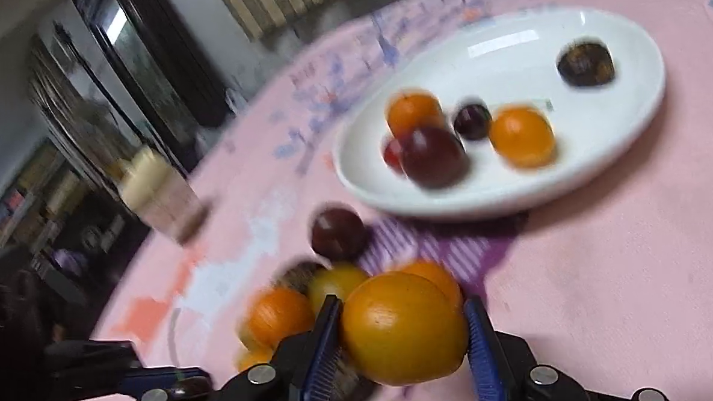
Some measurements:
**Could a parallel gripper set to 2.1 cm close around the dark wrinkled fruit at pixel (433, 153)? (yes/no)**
no

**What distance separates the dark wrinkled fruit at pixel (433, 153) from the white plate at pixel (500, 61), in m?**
0.162 m

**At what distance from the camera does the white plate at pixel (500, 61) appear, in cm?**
31.7 cm

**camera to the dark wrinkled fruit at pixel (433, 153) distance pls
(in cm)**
21.7 cm

